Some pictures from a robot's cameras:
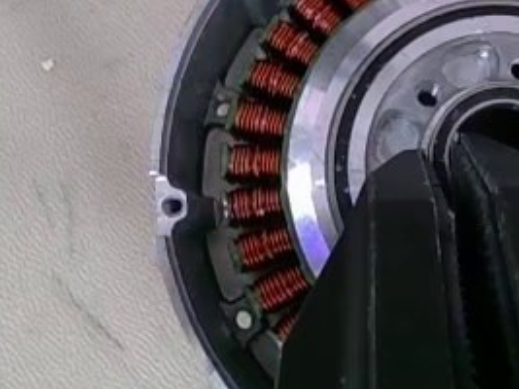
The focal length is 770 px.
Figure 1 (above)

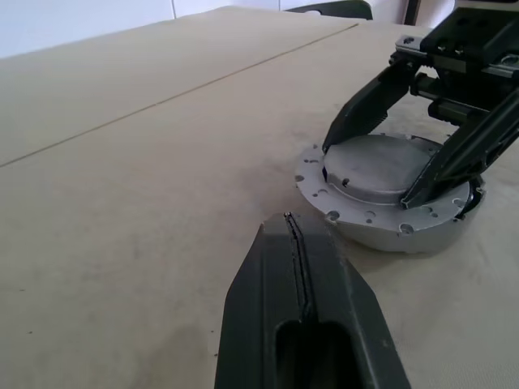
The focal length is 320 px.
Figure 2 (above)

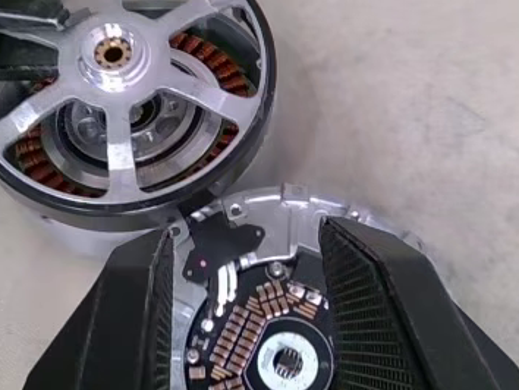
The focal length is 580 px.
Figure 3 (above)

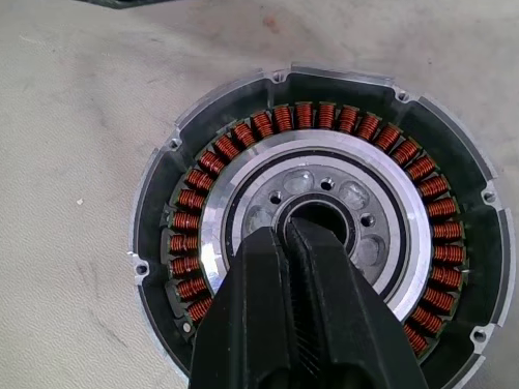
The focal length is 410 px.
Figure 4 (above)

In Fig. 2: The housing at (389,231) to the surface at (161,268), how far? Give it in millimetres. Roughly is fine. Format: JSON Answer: {"estimate_mm": 117}
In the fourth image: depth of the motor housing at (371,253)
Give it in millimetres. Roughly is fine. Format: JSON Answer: {"estimate_mm": 111}
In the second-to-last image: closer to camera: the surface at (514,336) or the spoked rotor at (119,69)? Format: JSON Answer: {"estimate": "spoked rotor at (119,69)"}
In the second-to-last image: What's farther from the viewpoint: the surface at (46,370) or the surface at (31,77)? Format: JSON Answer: {"estimate": "surface at (31,77)"}
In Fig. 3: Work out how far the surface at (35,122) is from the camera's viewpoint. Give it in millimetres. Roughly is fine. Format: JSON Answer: {"estimate_mm": 154}
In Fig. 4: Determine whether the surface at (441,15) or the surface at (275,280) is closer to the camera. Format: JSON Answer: {"estimate": "surface at (275,280)"}
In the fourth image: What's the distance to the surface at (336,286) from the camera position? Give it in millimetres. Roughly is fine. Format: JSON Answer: {"estimate_mm": 66}
